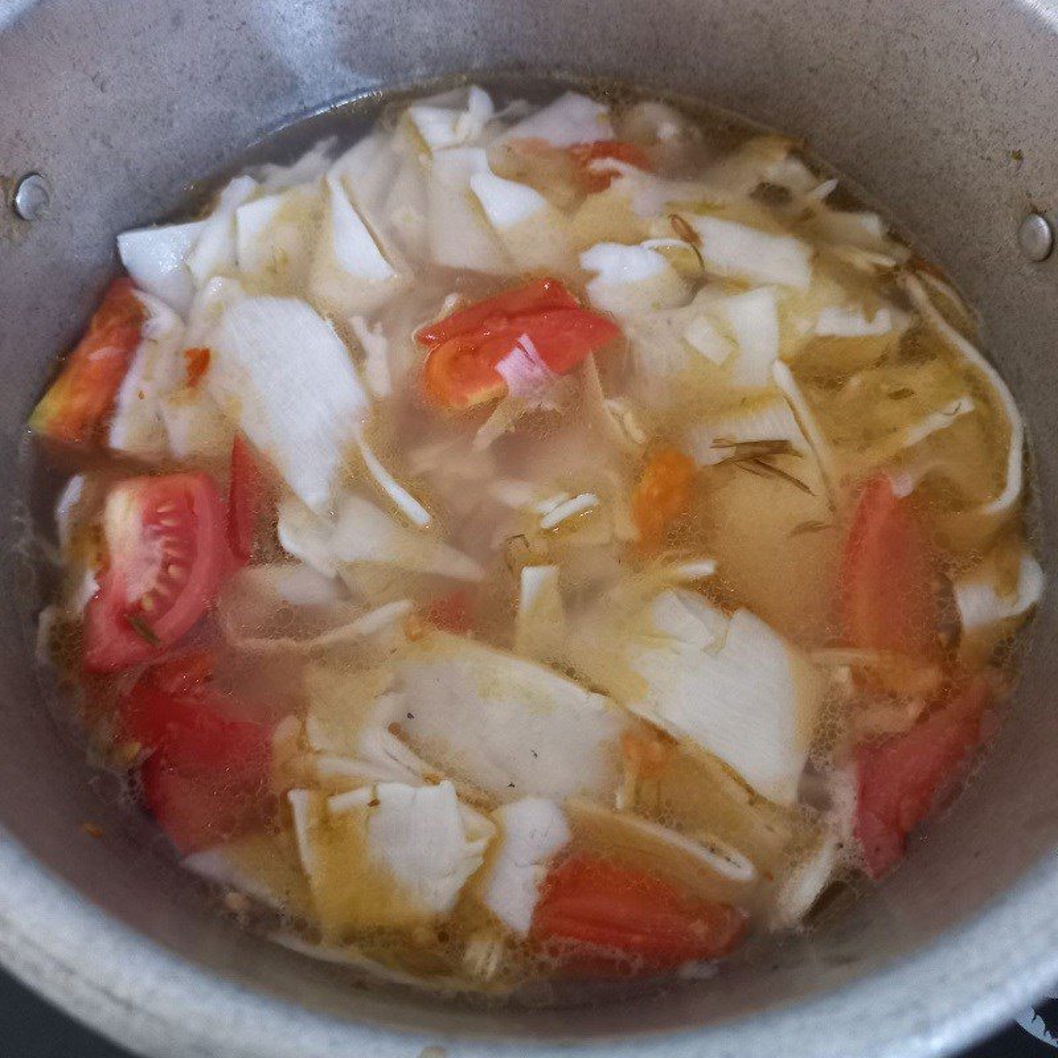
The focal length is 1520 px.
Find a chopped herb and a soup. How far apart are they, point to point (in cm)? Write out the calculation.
Chopped herb: pixel (755, 448), depth ≈ 39.0 cm
Soup: pixel (538, 540), depth ≈ 38.6 cm
Gap in the image plane ≈ 6.0 cm
Depth gap = 39.0 - 38.6 = 0.4 cm
Straight-line distance = sqrt(gap in the image plane^2 + depth gap^2) = sqrt(6.0^2 + 0.4^2) = 6.0 cm
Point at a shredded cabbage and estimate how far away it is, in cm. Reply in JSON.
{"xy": [521, 858], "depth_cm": 35.2}
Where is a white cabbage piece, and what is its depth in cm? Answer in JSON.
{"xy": [709, 684], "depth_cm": 36.2}
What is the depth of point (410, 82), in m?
0.470
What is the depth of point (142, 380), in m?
0.408
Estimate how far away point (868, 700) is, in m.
0.372
